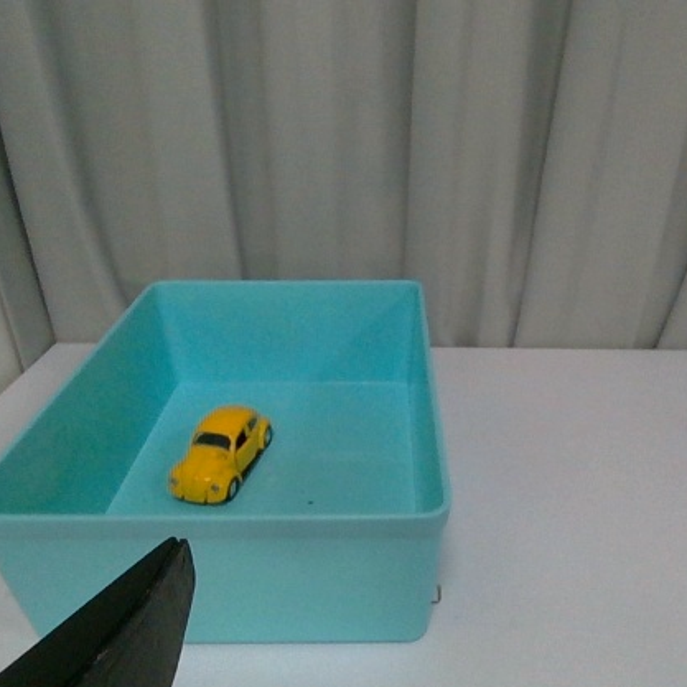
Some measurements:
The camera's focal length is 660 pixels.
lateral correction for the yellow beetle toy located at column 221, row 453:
left
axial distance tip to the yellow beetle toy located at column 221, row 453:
0.306m
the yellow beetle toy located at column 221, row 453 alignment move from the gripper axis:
0.125m to the left; 0.191m down
